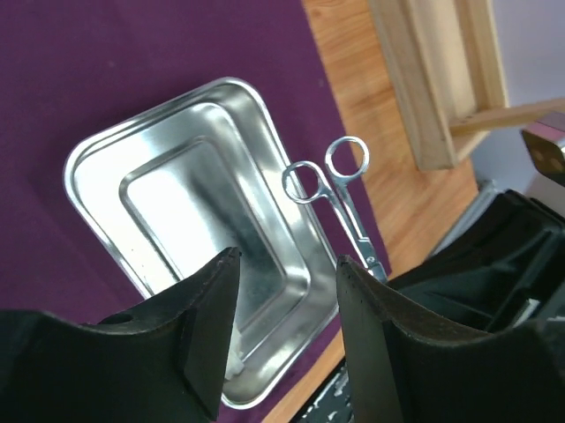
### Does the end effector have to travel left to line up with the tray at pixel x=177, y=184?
yes

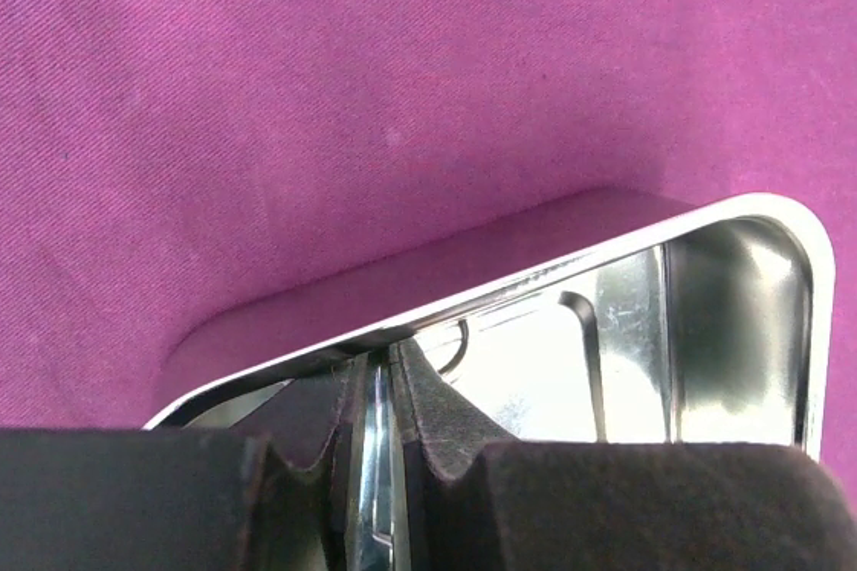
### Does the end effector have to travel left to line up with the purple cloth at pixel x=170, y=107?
yes

